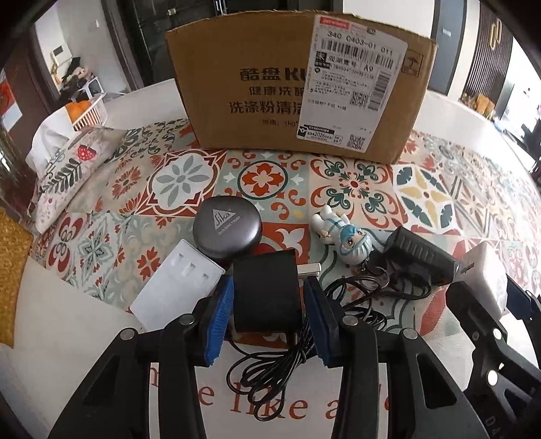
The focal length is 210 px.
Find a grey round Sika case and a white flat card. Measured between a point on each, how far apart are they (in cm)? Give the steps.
Grey round Sika case: at (227, 231), depth ≈ 14.6 cm
White flat card: at (178, 287), depth ≈ 13.8 cm
Difference across the image ≈ 5.5 cm
Depth difference = 14.6 − 13.8 = 0.8 cm
Distance = √(difference across the image² + depth difference²) = √(5.5² + 0.8²) = 5.6 cm
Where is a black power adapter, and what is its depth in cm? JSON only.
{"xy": [266, 290], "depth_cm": 12.6}
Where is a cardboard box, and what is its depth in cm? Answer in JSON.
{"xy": [298, 88], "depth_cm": 14.7}
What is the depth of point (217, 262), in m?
0.149
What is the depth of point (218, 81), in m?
0.150
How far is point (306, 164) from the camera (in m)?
0.211
